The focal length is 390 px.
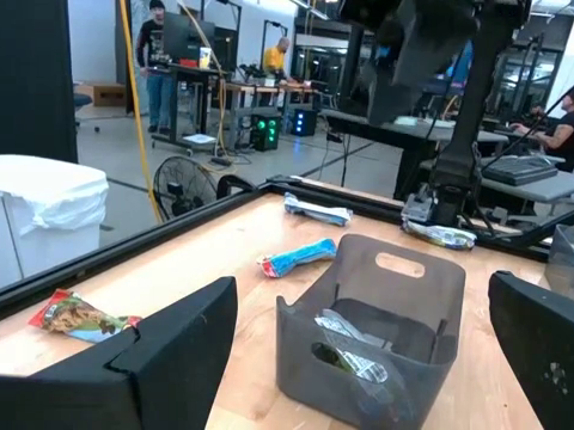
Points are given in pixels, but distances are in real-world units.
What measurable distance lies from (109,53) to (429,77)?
19.375 feet

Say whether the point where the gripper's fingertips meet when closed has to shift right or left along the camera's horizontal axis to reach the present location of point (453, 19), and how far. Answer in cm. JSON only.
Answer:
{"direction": "right", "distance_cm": 10.9}

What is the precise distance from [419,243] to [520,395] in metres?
0.36

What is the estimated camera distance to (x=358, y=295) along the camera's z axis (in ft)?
1.52

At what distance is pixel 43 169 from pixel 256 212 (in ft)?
4.00

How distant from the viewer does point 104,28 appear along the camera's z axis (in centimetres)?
513.9

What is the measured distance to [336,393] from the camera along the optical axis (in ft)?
0.95

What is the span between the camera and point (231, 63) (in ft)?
14.94

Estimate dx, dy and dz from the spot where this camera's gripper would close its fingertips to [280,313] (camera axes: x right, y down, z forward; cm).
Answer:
(-2.5, 5.3, 18.2)

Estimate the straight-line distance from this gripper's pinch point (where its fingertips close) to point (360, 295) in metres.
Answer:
0.37

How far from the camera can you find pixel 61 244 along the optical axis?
4.808ft

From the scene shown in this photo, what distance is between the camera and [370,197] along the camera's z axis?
0.85 metres

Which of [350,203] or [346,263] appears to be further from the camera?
[350,203]

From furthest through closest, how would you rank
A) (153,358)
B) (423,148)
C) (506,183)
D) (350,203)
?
(423,148), (506,183), (350,203), (153,358)

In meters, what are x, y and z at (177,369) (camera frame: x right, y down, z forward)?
(-0.021, 0.029, 0.075)

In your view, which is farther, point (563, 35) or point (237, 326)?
point (563, 35)

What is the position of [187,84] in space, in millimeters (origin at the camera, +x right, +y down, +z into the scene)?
(-1085, -1437, 4385)

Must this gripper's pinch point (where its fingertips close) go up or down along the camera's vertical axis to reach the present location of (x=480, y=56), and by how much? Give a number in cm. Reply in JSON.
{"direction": "up", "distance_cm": 28.4}

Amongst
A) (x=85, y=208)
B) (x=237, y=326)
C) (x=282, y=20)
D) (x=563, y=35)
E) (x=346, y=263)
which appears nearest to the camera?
(x=237, y=326)

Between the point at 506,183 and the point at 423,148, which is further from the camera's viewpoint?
the point at 423,148

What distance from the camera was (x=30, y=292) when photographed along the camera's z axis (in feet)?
1.28

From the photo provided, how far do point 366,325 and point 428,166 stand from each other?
2.598 feet

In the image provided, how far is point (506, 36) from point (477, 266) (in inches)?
14.61

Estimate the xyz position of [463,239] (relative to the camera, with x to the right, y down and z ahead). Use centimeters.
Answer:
(31.7, 4.4, 66.8)

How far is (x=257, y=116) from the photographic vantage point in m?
4.54

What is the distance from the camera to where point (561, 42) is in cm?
403.0

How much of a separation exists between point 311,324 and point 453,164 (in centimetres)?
52.8
